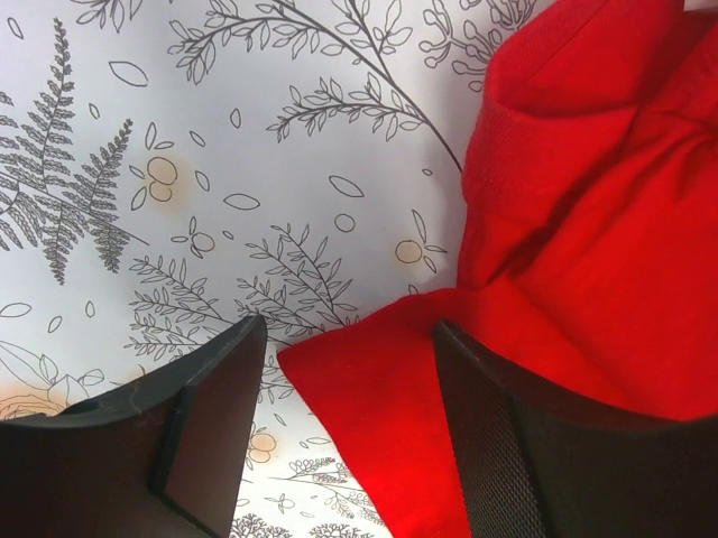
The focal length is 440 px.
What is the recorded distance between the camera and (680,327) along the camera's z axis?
0.132 m

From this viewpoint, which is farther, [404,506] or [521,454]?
[404,506]

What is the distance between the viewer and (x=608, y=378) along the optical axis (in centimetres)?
14.5

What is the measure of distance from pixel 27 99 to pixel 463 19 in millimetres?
121

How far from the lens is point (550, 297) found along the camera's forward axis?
0.129m

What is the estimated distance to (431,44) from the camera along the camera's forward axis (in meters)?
0.115

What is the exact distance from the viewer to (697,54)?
0.105m

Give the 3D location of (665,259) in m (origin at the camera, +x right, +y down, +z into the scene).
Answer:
(0.089, -0.004, 0.123)

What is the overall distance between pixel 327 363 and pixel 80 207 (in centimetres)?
9.4

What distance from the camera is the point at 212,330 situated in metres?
0.152

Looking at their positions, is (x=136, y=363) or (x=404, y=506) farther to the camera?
(x=404, y=506)

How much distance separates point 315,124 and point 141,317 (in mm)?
88

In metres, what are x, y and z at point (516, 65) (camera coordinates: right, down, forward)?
(0.041, -0.051, 0.107)

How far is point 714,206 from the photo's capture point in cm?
11.7

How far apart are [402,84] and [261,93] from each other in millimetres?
39

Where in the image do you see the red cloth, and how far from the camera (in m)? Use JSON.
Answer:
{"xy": [606, 224], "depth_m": 0.120}

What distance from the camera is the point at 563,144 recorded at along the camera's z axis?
110mm

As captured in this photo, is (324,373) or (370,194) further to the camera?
(324,373)
